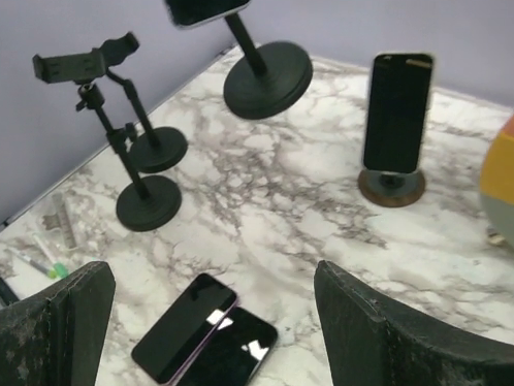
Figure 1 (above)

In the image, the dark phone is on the right.
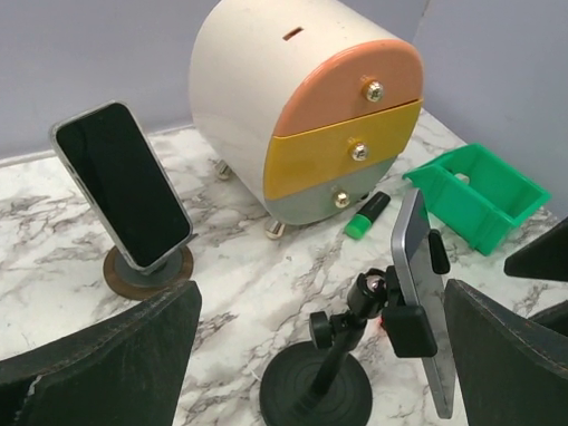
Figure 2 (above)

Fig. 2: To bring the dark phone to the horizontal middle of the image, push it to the right.
